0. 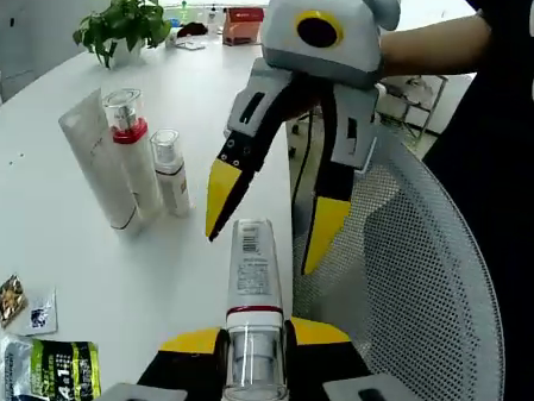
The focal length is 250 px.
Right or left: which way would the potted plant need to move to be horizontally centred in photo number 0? right
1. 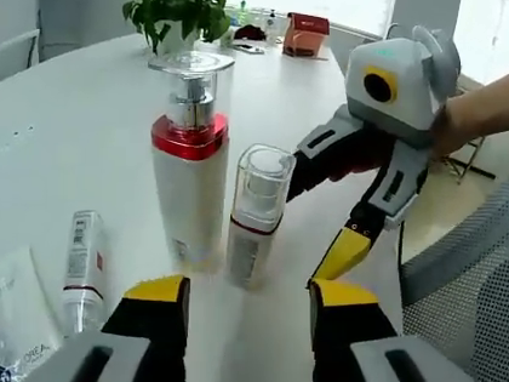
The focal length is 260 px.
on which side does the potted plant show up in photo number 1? left
